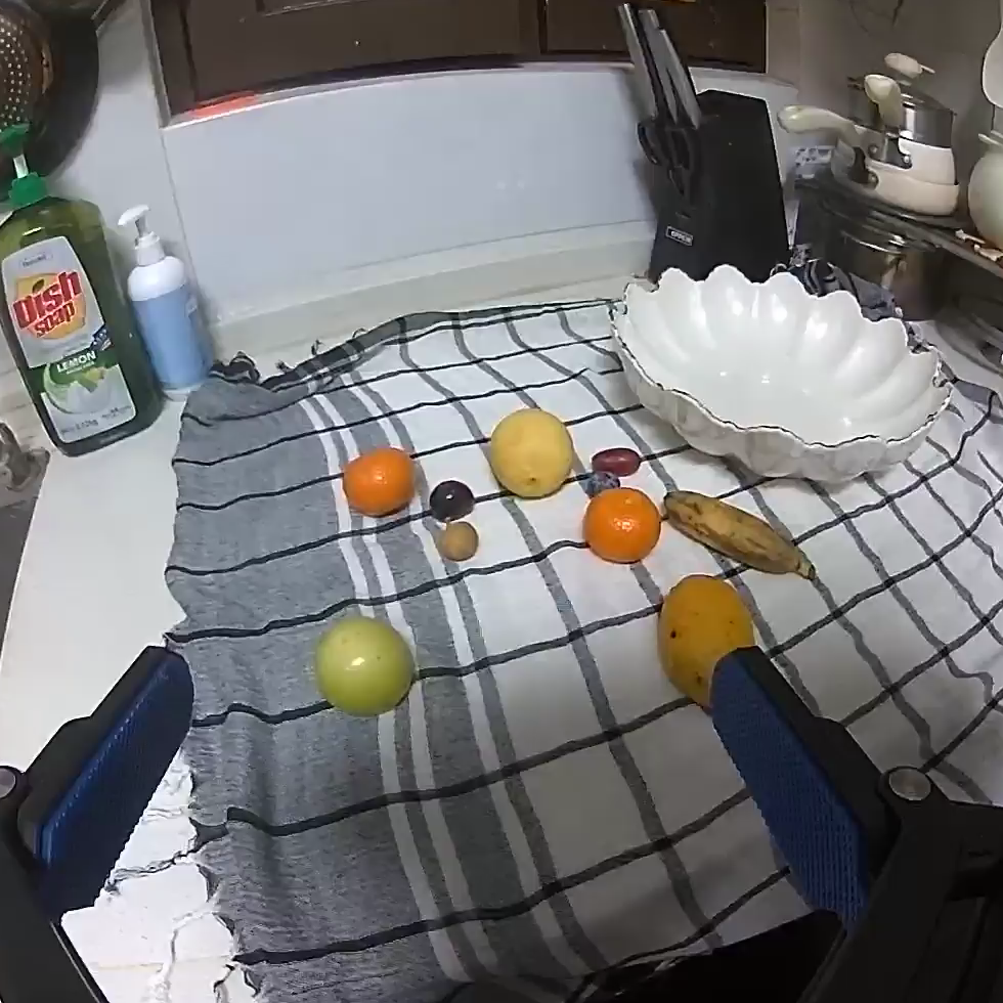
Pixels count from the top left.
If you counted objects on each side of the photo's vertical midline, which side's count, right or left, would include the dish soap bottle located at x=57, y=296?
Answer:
Left
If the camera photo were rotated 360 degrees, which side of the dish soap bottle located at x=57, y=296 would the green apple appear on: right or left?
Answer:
Right
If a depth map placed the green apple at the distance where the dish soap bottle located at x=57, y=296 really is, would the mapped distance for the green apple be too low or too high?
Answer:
Too high
